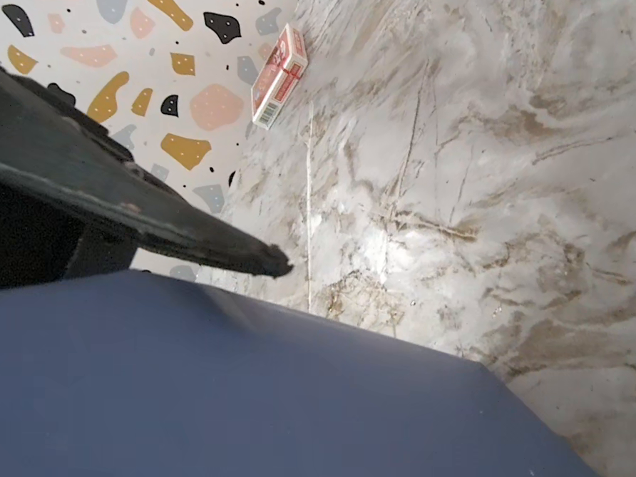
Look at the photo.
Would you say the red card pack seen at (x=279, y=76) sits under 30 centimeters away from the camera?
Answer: no
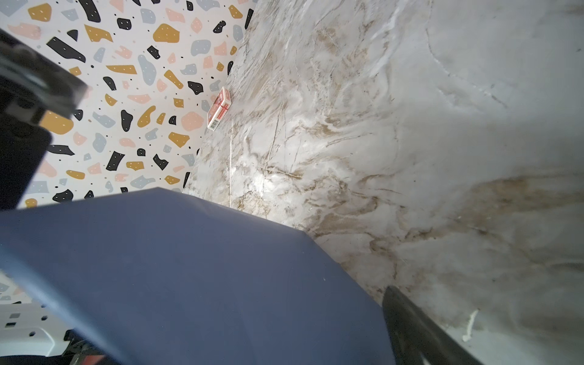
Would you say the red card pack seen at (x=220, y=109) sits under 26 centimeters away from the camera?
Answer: no
